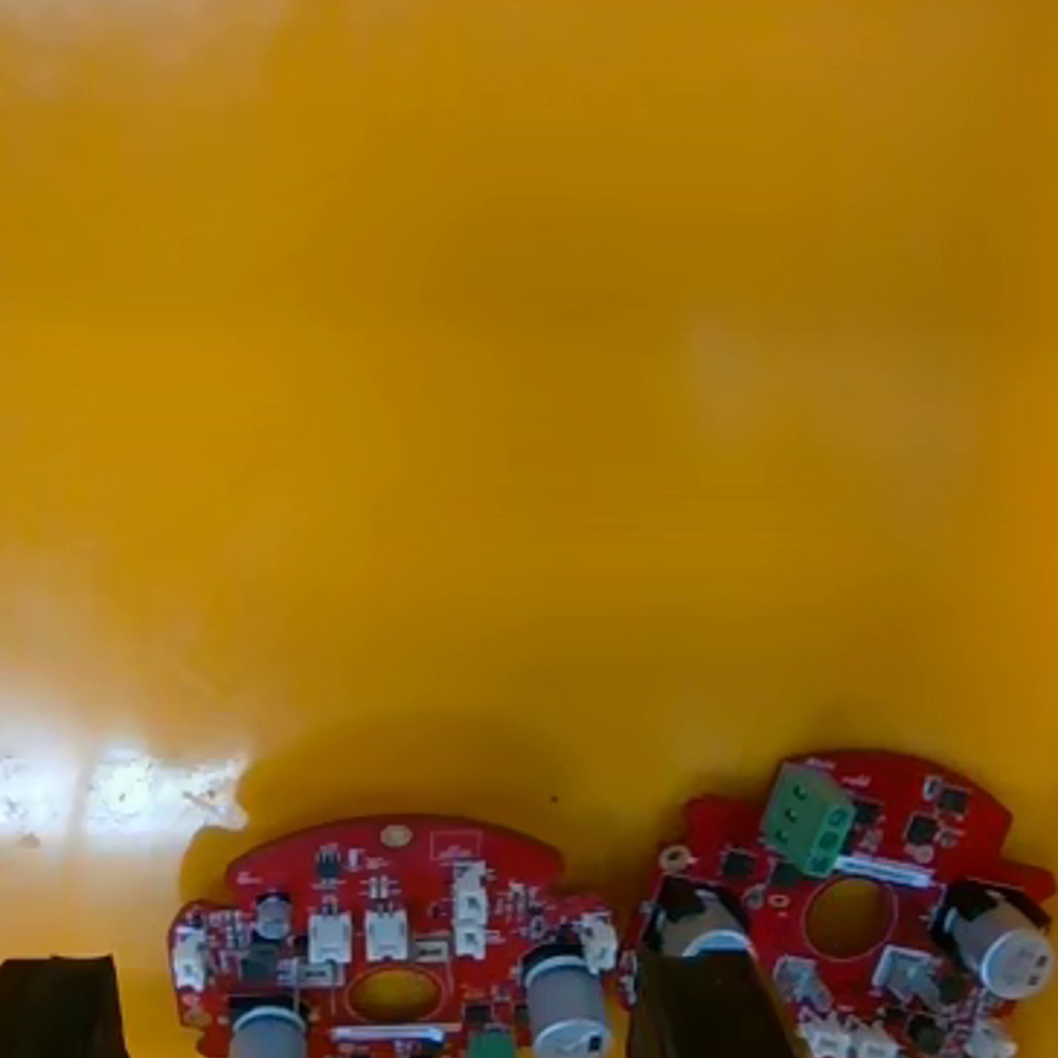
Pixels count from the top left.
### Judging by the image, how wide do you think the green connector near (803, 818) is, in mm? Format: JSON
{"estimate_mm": 16}

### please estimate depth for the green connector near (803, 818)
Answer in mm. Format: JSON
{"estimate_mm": 220}

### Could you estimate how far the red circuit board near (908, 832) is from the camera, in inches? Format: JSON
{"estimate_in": 9.2}

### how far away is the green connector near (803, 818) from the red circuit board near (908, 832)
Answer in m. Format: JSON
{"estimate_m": 0.030}

